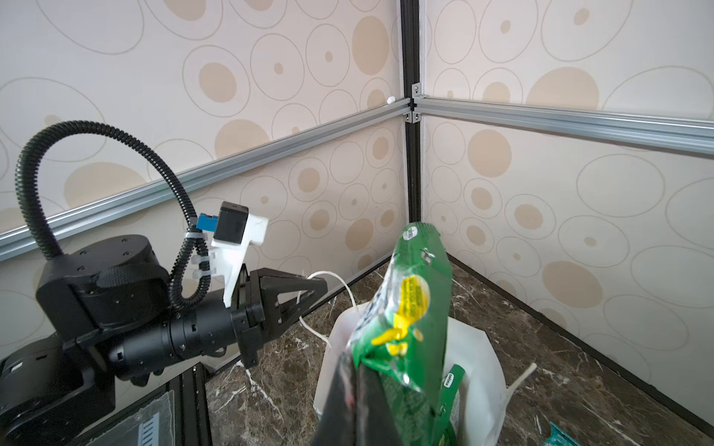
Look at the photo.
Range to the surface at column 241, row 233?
24.5 centimetres
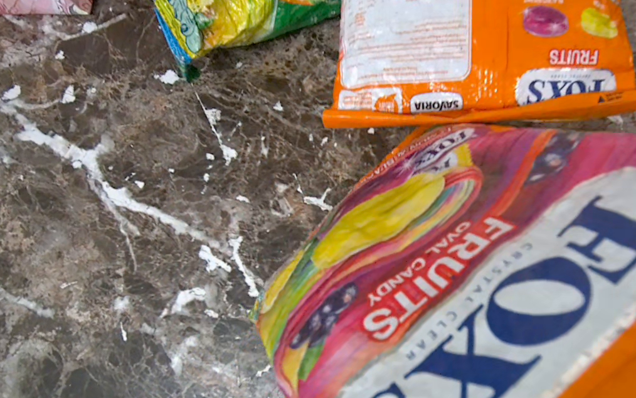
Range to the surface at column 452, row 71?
17.5 centimetres
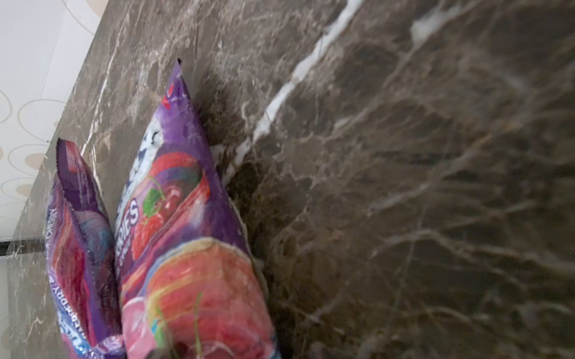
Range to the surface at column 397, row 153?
9.4 centimetres
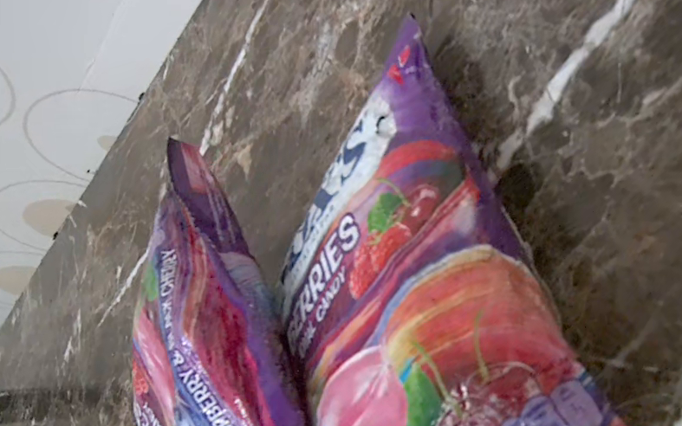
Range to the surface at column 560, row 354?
11.8 centimetres
